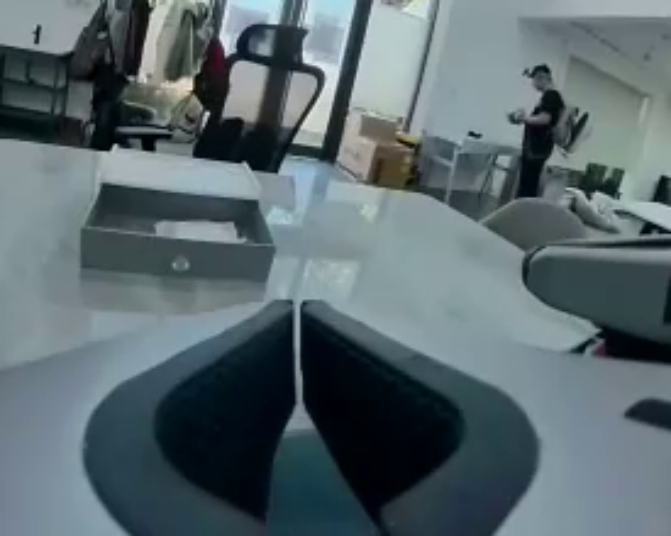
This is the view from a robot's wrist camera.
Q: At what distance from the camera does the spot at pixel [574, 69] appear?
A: 4.30m.
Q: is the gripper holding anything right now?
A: no, it looks empty.
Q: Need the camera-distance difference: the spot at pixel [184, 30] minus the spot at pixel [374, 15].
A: That's about -0.98m.
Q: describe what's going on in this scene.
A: a dark gripper is held over a glossy white table in a bright room, with an open grey box on the far part of the table. behind it there's a black office chair, some hanging clothes and a few cardboard boxes near a window. someone in dark clothes with a backpack is standing off to the right.
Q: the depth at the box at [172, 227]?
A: Close to 0.50m.
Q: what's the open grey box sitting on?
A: it's sitting on a shiny white table.
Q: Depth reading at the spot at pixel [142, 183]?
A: Somewhere near 0.47m.
